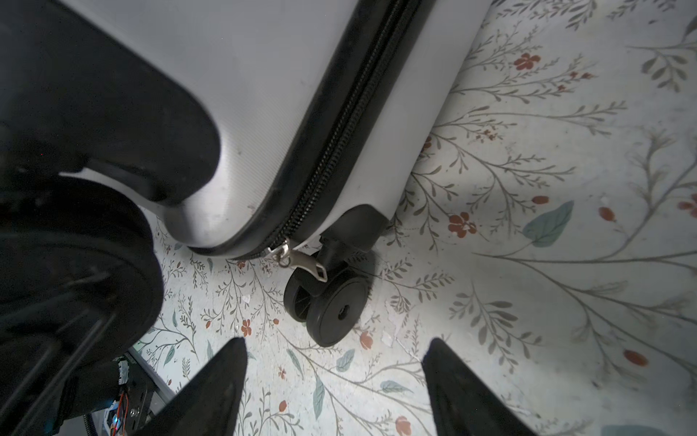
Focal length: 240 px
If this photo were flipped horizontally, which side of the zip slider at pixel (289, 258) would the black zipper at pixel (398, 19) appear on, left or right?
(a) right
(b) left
(b) left
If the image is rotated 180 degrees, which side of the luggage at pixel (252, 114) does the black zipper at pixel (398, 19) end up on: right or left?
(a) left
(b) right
(a) left
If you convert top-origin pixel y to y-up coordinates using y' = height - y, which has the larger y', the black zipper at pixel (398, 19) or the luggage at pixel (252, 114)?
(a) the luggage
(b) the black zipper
(b) the black zipper
